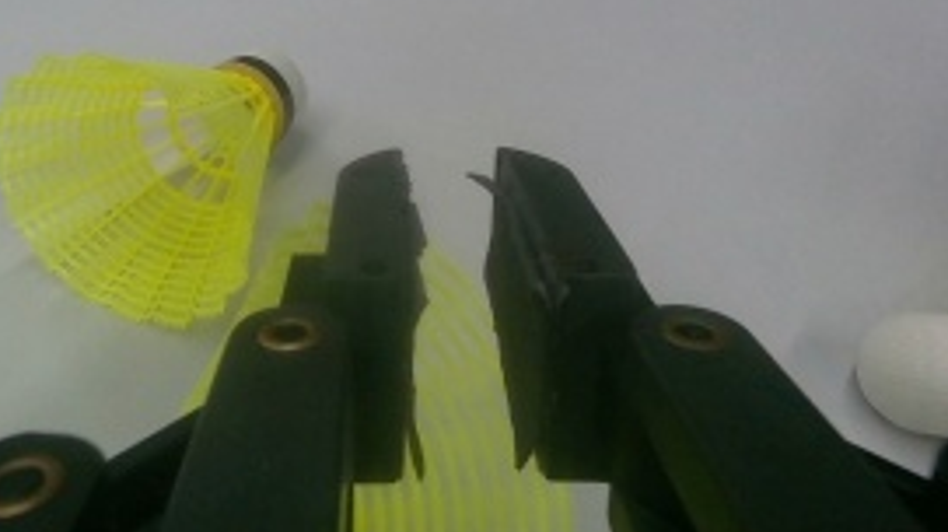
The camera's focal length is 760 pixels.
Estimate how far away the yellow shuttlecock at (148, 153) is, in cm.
17.5
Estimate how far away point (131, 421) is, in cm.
16.0
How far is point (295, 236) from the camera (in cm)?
19.9
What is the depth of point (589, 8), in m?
0.290
